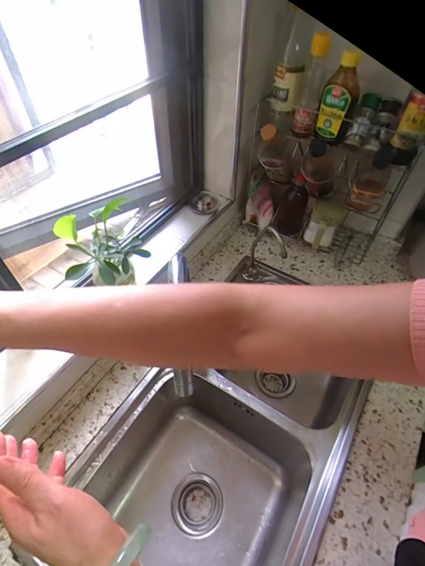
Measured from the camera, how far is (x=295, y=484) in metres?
0.694

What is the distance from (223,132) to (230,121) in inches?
1.49

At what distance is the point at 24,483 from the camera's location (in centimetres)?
24.5

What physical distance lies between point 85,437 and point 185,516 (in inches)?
11.95

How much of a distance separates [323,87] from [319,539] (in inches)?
32.03

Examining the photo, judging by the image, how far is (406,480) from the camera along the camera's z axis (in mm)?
558

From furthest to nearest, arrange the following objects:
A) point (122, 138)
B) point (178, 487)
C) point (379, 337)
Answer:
point (122, 138) > point (178, 487) > point (379, 337)

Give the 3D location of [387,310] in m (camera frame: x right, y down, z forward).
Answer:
(0.118, 0.019, 0.216)

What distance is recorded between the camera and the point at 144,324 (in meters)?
0.250

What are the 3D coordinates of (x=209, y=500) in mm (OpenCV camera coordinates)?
(-8, 496, 732)

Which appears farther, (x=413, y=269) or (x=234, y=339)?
(x=413, y=269)

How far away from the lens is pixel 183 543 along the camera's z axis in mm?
656

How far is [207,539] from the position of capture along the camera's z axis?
65.9 cm

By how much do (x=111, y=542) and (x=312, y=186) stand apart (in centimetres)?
75.0

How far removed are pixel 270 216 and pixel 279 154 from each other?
0.214 m

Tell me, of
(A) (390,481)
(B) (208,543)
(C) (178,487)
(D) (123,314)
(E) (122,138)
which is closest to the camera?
(D) (123,314)

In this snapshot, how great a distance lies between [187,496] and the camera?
0.737 meters

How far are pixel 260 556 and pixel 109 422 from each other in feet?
1.343

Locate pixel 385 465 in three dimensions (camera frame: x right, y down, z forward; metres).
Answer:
(0.309, 0.326, 0.572)

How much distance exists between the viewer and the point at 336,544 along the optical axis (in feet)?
1.640

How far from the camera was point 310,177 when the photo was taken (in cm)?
72.3

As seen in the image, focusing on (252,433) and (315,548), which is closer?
(315,548)
